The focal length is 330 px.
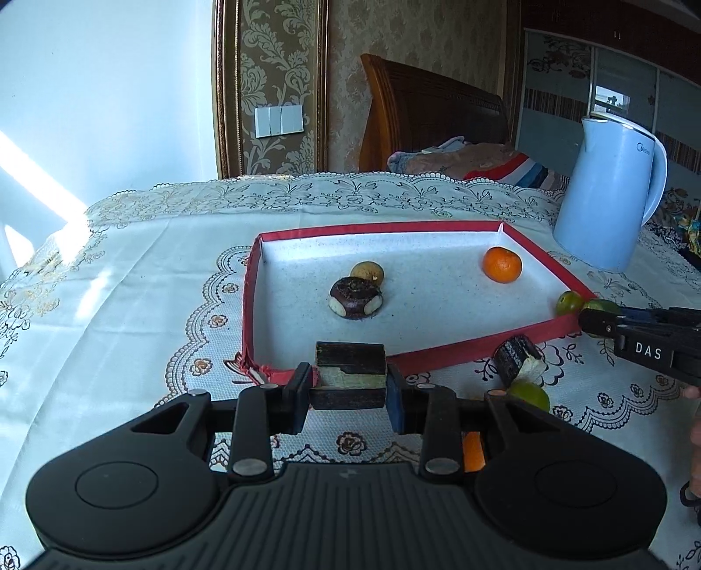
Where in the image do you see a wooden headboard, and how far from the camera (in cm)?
(434, 114), 137.8 cm

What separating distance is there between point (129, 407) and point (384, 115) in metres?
1.231

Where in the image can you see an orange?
(473, 452)

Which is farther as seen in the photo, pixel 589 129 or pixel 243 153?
pixel 243 153

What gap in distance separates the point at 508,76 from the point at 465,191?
2.593 metres

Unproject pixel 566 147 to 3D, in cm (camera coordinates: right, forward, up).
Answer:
(238.8, 272.3, 155.9)

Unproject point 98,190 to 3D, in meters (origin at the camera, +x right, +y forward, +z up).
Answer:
(-0.634, 0.633, 0.259)

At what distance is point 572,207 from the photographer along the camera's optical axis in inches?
16.07

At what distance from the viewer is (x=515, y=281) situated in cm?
33.8

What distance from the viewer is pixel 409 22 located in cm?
113.5

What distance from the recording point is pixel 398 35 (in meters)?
1.132

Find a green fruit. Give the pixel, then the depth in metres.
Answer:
(568, 303), 0.266 metres

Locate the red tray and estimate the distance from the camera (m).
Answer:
(460, 353), 0.221 m

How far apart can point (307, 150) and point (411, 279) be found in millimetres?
842

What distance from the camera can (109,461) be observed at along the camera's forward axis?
50 mm

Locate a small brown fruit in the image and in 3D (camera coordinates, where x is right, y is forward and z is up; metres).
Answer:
[368,273], at (0.020, 0.299, 0.017)

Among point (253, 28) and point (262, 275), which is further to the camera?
point (253, 28)

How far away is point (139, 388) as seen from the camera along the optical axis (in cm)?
20.2

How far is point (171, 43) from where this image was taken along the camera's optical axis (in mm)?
556

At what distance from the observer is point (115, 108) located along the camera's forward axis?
559 millimetres

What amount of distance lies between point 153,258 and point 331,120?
951 millimetres

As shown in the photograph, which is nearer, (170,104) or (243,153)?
(170,104)
